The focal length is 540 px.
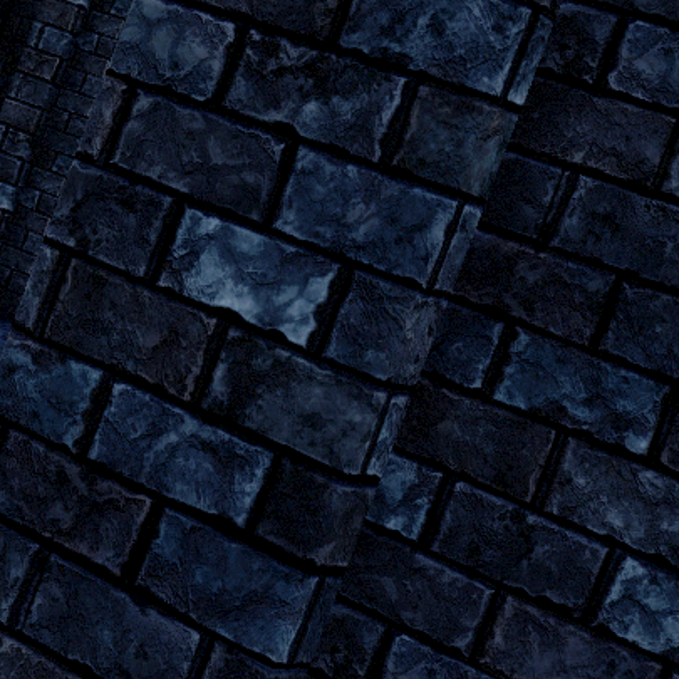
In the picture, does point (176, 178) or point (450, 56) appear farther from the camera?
point (176, 178)

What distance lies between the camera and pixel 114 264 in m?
1.08

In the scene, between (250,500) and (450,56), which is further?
(250,500)

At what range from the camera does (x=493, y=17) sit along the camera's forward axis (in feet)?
2.97

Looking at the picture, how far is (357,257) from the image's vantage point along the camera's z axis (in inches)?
38.9

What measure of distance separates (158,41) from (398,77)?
0.50 m

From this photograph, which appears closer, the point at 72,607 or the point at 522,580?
the point at 72,607

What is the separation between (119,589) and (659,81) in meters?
1.56

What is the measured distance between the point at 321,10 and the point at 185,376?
76 centimetres

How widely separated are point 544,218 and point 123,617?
3.94ft

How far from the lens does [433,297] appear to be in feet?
3.25

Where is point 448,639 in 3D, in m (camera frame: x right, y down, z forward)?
(0.25, 0.67, 1.32)

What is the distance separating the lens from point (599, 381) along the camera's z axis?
3.96 feet

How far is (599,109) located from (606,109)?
1 cm

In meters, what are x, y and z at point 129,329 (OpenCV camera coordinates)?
(-0.42, -0.03, 1.08)

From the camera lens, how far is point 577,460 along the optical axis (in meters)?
1.23

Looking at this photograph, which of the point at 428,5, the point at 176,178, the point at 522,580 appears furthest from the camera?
the point at 522,580

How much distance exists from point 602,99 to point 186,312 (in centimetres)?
103

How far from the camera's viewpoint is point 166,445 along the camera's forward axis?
3.57 ft

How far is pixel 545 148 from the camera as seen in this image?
1.18m

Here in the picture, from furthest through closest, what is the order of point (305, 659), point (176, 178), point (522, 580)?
point (522, 580)
point (305, 659)
point (176, 178)

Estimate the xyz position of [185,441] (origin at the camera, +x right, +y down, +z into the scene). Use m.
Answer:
(-0.30, 0.19, 1.08)

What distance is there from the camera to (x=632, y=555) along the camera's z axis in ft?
4.03
